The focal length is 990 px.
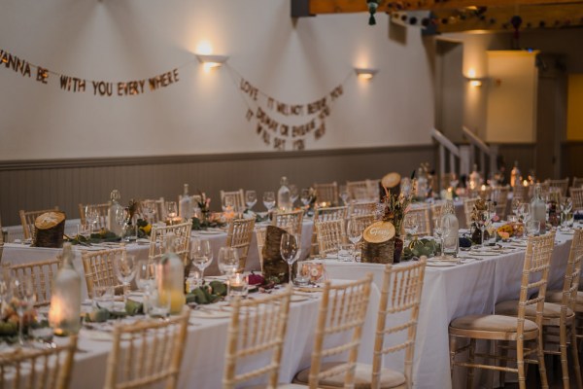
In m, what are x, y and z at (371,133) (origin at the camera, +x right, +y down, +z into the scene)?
(1.21, -0.92, 14.98)

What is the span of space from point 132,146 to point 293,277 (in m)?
5.56

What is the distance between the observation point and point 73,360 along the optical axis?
9.96 ft

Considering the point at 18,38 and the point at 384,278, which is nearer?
the point at 384,278

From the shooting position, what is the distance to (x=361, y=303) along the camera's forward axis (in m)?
4.22

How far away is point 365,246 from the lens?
225 inches

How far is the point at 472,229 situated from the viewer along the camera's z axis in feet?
22.1

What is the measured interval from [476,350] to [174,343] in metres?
3.37

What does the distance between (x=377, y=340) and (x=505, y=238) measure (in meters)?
2.72

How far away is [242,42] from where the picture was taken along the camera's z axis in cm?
1188

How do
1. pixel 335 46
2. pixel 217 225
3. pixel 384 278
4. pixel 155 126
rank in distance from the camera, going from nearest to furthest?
pixel 384 278 < pixel 217 225 < pixel 155 126 < pixel 335 46

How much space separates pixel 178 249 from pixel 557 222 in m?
3.25

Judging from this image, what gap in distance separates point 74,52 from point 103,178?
129cm

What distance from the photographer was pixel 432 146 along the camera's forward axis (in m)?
16.7

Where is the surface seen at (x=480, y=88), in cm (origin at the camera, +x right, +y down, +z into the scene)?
(356, -200, 1862)

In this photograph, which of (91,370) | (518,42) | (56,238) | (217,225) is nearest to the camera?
(91,370)

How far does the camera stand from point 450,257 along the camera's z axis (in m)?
6.05

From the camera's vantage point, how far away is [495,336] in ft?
18.3

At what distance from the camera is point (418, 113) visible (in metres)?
16.3

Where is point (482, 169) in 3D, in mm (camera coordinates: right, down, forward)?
(3327, -432, 17234)

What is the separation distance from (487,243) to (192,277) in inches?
105

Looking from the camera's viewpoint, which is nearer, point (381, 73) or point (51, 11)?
point (51, 11)

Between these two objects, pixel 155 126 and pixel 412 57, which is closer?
pixel 155 126
